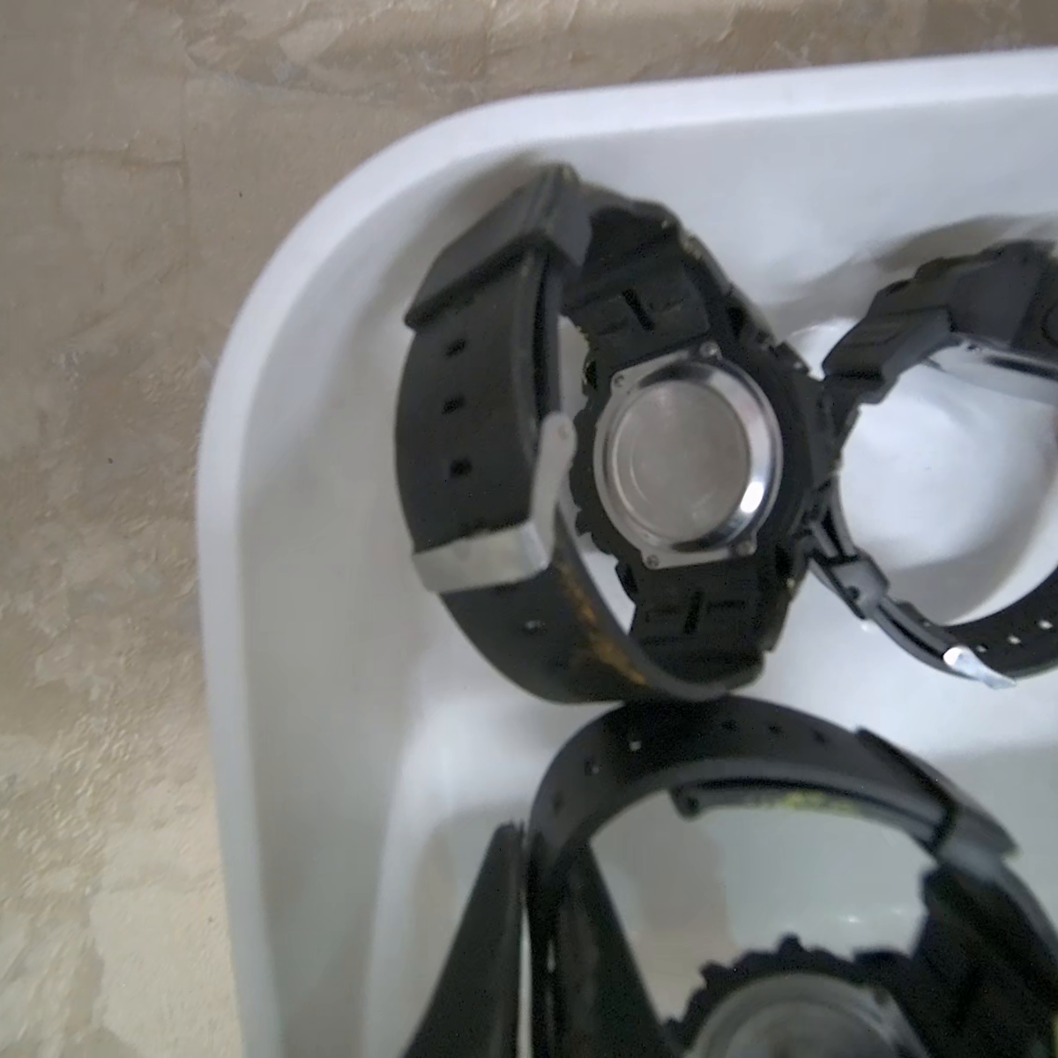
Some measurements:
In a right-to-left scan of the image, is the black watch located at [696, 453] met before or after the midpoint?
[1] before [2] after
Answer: [1] before
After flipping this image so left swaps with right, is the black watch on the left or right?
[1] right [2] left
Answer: [2] left
